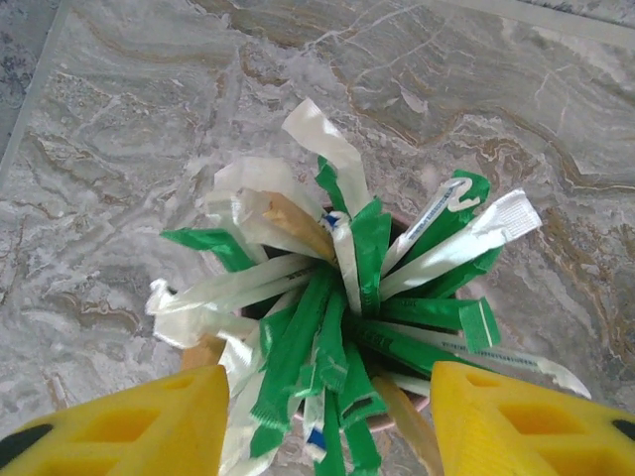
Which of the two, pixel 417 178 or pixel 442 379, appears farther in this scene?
pixel 417 178

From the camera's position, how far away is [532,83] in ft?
1.15

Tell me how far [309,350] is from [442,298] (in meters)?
0.07

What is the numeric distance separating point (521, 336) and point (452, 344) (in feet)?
0.65

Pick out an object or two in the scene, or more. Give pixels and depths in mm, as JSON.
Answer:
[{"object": "straws", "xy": [347, 298], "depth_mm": 200}]

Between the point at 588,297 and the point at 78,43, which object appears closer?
the point at 588,297

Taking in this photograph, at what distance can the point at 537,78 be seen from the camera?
0.35 metres

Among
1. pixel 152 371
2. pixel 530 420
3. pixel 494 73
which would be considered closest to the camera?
pixel 530 420

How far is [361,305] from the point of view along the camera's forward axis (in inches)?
7.94

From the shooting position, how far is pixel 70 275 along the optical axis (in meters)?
0.34

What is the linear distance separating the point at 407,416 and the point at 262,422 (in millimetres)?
60

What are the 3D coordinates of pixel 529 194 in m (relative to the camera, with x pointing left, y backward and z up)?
(-0.181, -0.339, 0.038)

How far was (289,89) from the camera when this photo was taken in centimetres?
35.2

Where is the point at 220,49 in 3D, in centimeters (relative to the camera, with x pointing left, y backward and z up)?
(9.4, -35.7, 17.5)

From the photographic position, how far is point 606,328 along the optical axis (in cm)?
32.6

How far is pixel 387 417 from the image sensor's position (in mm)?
171

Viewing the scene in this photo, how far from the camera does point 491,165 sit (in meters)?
0.34

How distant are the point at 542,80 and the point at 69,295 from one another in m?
0.46
